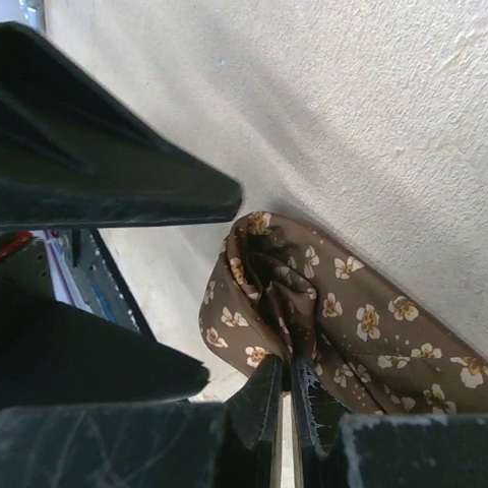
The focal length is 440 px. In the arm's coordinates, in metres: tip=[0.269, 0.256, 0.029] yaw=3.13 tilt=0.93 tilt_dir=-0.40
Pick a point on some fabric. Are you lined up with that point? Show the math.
Fabric: pixel (297, 300)
Spot straight below the gripper: (310, 346)
Error right in the picture ≈ -0.007 m
Error up in the picture ≈ 0.015 m
Picture right, in the arm's axes = (cos(yaw), sin(yaw)) = (cos(3.13), sin(3.13)) = (-1.000, 0.012)
Picture up, in the arm's axes = (-sin(yaw), cos(yaw)) = (-0.012, -1.000)
Move = error right × picture right + error up × picture up = -0.007 × (-1.000, 0.012) + 0.015 × (-0.012, -1.000) = (0.007, -0.015) m
Target = tip + move = (0.269, 0.256) + (0.007, -0.015) = (0.276, 0.241) m
Distance to move = √(0.007² + (-0.015)²) = 0.017 m
Lined up (within 0.02 m)? 0.017 < 0.02, so yes
